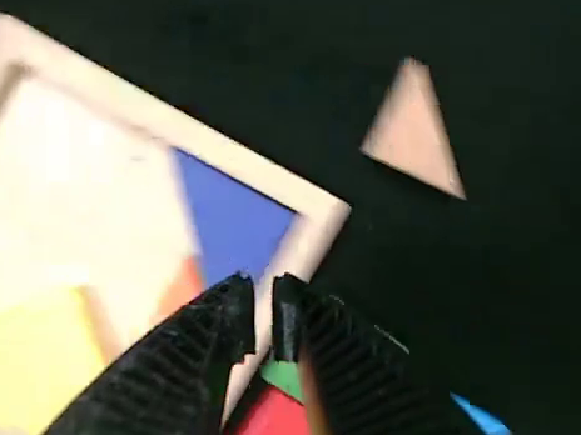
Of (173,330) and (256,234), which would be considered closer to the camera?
(173,330)

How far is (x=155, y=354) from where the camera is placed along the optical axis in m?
0.103

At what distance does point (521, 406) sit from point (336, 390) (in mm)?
147

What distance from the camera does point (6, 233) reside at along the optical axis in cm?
18.4

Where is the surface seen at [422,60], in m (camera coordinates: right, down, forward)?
(0.046, -0.055, 0.197)

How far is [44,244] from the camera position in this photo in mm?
186

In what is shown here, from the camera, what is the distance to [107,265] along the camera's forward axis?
189 mm

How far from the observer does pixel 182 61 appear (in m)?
0.187

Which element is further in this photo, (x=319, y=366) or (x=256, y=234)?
(x=256, y=234)

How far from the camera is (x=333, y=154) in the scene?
196mm

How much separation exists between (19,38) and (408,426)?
16.0 cm

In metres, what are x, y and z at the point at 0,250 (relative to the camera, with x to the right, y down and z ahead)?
(-0.092, 0.011, 0.184)

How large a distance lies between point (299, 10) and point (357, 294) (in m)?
0.100

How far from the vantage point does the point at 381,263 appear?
0.202m

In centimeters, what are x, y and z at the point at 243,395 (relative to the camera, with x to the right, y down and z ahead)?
(-1.6, 6.2, 19.8)

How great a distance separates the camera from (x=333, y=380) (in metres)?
0.099

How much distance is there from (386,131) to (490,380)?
10.0 centimetres

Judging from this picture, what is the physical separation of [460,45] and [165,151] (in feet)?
0.354

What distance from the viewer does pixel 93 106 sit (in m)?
0.184

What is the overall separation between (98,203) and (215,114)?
0.158ft

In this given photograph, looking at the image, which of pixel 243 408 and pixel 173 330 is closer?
pixel 173 330
